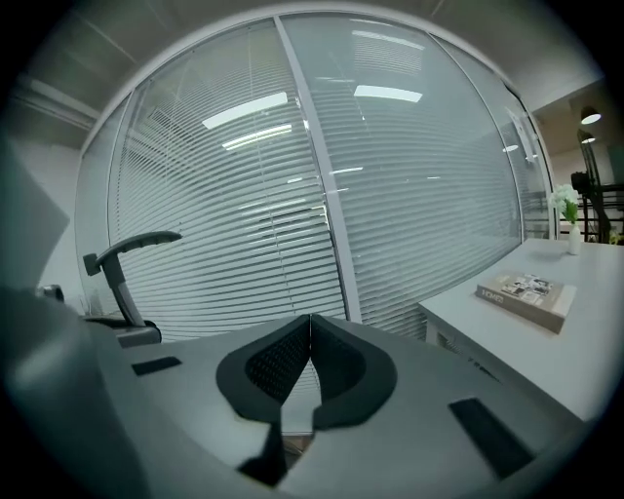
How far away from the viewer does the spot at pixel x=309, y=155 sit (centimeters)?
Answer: 35
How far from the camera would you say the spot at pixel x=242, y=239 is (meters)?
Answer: 0.37
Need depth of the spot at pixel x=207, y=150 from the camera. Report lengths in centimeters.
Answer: 34
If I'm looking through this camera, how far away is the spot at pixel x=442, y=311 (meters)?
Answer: 0.30
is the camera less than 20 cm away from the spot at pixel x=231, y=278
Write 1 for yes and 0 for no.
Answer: 0
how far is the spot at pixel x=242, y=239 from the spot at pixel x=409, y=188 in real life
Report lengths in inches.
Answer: 19
